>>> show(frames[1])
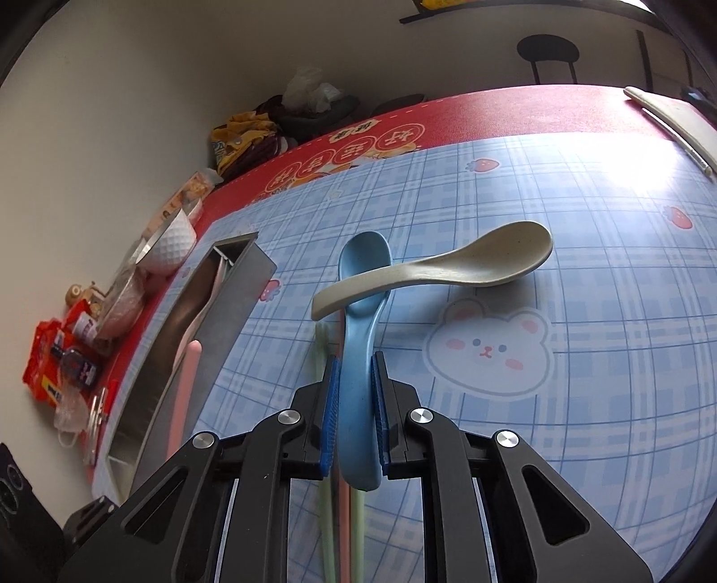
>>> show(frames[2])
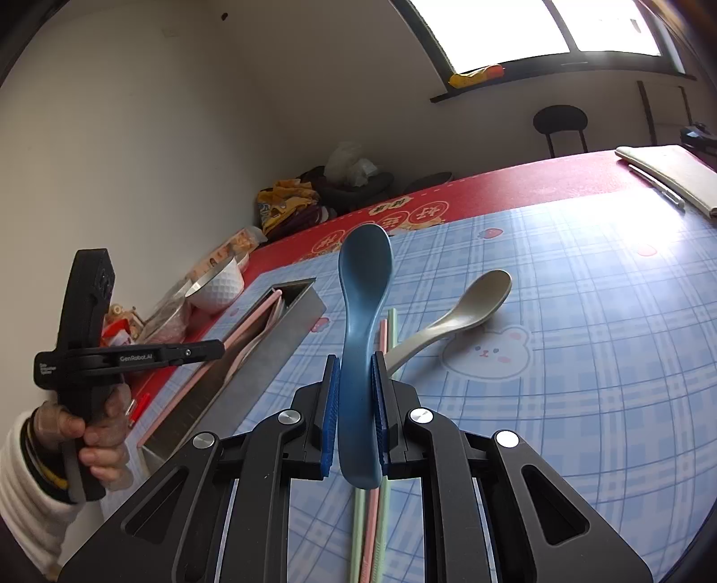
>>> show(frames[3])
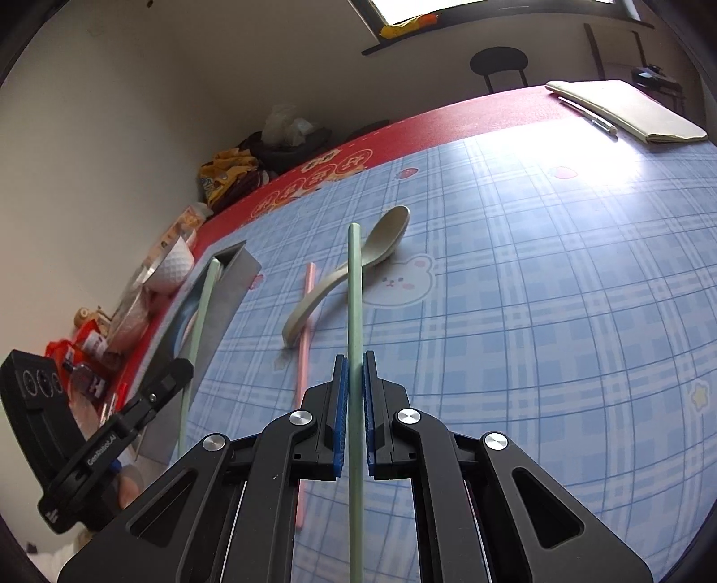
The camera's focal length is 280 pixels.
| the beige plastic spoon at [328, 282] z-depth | 206 mm |
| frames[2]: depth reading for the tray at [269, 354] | 263 mm |
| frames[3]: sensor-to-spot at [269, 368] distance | 214 mm |
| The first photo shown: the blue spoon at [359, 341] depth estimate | 124 mm |
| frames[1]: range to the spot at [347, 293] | 145 mm |
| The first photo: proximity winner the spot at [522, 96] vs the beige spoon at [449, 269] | the beige spoon at [449, 269] |
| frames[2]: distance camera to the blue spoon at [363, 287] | 150 mm |
